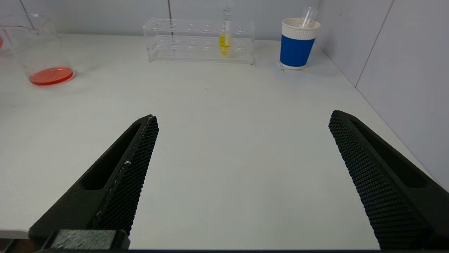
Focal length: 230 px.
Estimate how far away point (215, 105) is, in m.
0.385
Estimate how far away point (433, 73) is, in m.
0.280
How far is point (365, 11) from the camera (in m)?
0.420
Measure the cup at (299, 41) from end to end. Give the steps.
Physical span ≈ 11.0 cm
Endpoints: (298, 69), (301, 18)
Span in pixels = √((301 - 298)² + (69 - 18)²) = 51 px
